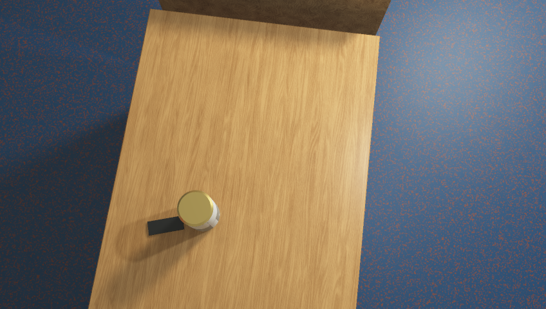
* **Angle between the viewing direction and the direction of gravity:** 13°
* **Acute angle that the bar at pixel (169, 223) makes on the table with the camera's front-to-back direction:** 79°
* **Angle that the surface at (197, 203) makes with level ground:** 0°
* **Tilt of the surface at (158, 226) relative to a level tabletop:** 0°
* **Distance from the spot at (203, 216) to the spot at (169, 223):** 6 inches
